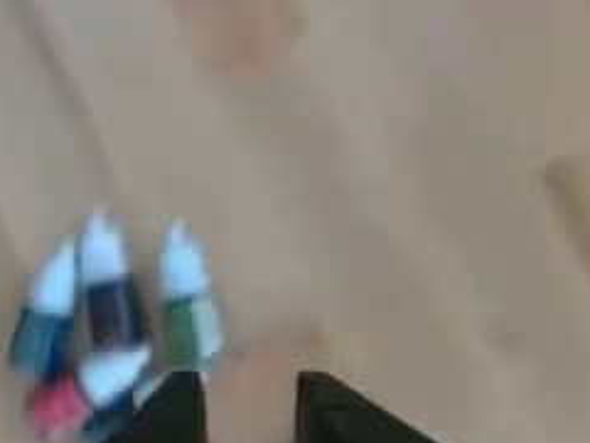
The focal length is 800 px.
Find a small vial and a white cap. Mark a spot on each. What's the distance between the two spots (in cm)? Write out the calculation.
Small vial: at (40, 335), depth ~ 28.4 cm
White cap: at (183, 269), depth ~ 27.6 cm
Offset across the image ~ 5.6 cm
Depth offset = 28.4 - 27.6 = 0.8 cm
Distance = sqrt(offset across the image**2 + depth offset**2) = sqrt(5.6**2 + 0.8**2) = 5.7 cm
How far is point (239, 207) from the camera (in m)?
0.29
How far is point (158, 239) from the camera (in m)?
0.29
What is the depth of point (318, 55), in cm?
28.5
